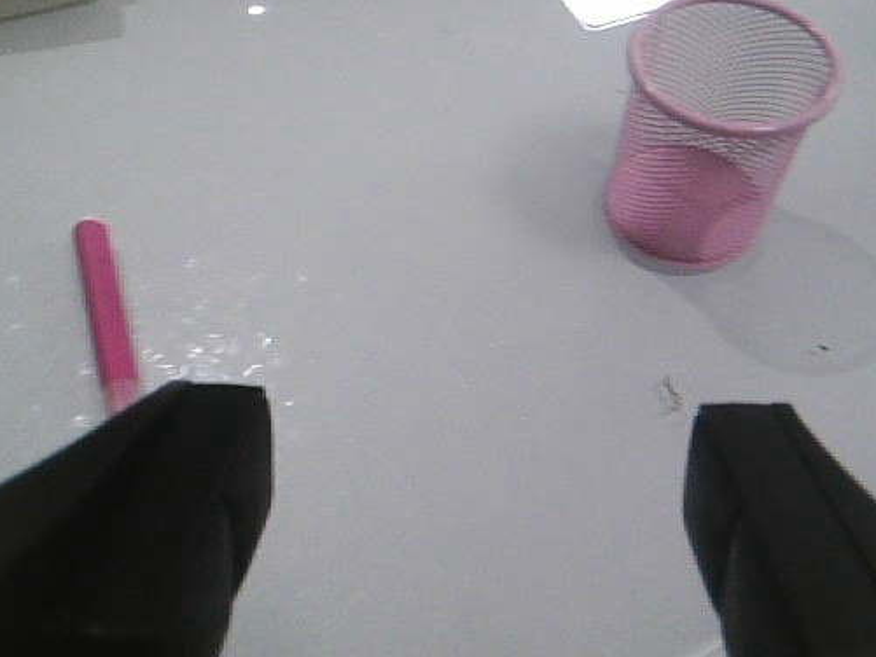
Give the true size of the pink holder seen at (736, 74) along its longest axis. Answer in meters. 0.123 m.
